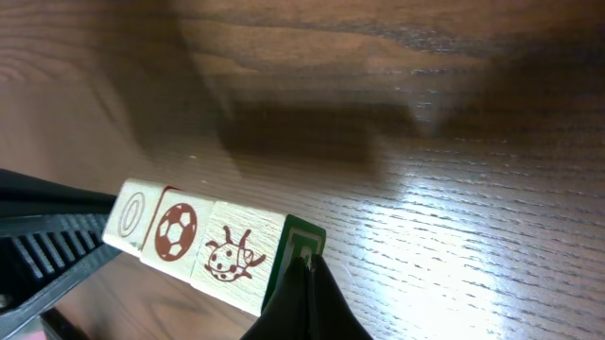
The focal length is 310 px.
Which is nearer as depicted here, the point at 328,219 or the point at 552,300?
the point at 552,300

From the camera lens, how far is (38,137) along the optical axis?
0.363 metres

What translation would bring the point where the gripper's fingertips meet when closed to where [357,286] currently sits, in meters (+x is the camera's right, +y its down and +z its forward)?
(0.029, 0.024, 0.058)

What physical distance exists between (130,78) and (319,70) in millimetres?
158

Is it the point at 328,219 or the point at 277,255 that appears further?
the point at 328,219

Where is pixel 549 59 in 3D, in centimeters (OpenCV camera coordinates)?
(7.6, -3.3, 9.2)

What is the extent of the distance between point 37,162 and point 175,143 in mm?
309

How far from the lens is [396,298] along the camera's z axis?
143 mm

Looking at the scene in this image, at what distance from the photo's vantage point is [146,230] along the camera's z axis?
0.118 metres

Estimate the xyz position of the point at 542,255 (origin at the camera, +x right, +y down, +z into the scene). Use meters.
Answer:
(0.084, 0.030, 0.106)

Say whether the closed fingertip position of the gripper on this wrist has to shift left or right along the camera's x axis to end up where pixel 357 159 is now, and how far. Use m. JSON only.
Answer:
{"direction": "right", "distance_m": 0.026}

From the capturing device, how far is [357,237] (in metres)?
0.146

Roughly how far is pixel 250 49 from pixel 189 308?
0.217 m

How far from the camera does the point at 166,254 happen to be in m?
0.109

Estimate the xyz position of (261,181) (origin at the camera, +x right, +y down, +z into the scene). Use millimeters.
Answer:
(-22, 7, 172)

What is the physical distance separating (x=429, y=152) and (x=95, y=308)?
0.473 meters

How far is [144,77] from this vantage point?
21.2cm

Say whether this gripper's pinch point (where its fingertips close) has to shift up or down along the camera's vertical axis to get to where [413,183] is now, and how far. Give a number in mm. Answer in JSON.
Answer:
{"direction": "up", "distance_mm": 29}

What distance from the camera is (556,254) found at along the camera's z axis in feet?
0.339

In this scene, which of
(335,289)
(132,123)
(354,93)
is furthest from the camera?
(132,123)

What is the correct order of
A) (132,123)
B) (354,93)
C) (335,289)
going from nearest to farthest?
(335,289) → (354,93) → (132,123)

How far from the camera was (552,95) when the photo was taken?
9.4 cm

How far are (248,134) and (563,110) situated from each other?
0.133m

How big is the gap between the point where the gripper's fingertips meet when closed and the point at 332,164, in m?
0.063

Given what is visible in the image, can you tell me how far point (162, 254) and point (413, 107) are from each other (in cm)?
10.9

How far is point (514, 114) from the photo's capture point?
3.96 inches
